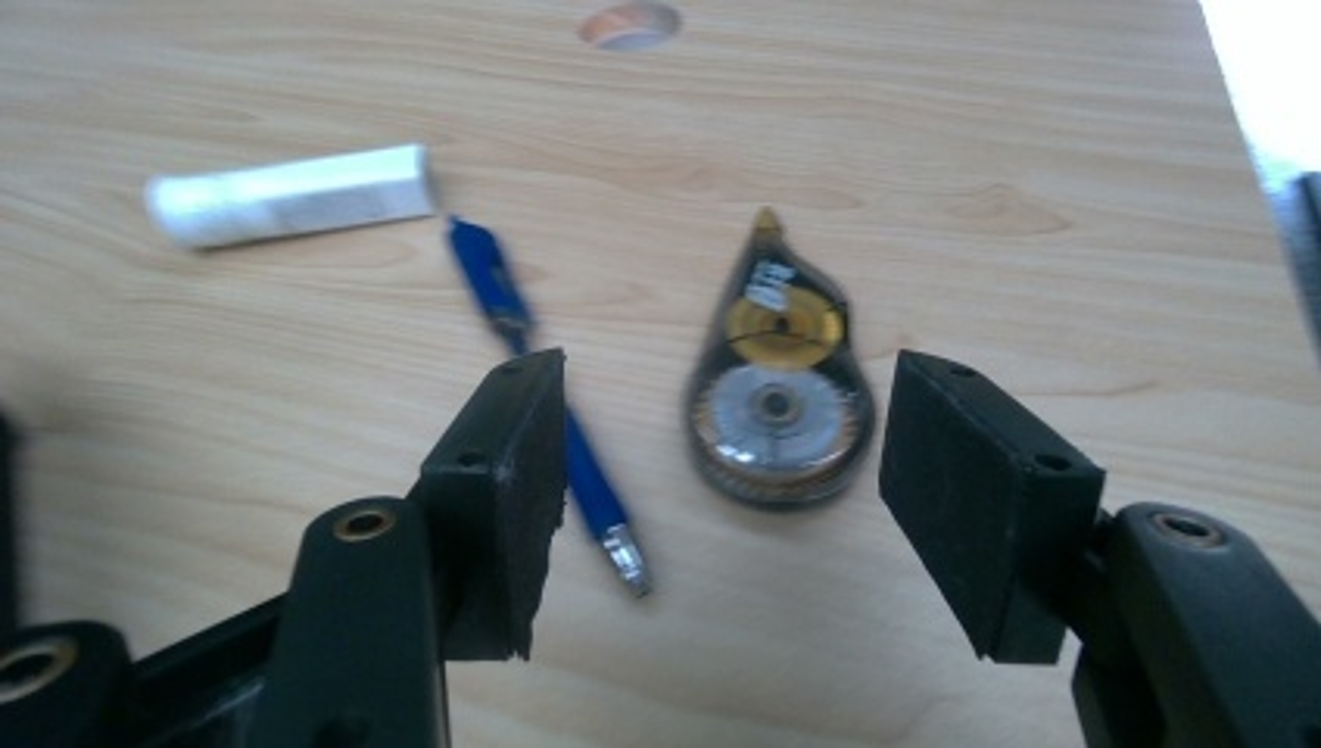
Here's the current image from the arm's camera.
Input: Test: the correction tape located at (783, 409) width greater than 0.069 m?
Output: No
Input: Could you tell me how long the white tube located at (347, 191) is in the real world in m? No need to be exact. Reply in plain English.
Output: The physical length of the white tube located at (347, 191) comes to roughly 0.09 m.
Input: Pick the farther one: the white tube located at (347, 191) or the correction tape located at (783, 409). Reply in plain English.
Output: Given the white tube located at (347, 191) and the correction tape located at (783, 409), the farther one from the lens is the white tube.
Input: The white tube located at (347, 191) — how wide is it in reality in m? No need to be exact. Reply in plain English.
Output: The breadth of the white tube located at (347, 191) is about 0.02 m.
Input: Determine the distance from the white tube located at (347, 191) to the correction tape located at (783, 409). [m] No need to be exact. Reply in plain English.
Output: A string stretched from the white tube located at (347, 191) to the correction tape located at (783, 409) would measure 0.17 m.
